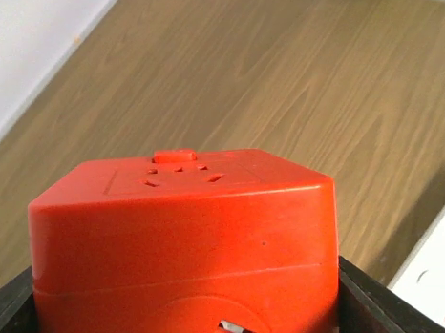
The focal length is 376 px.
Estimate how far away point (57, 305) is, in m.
0.065
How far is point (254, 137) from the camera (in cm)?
35.8
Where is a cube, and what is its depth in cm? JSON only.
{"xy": [187, 246], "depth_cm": 6.6}
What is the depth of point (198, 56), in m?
0.424
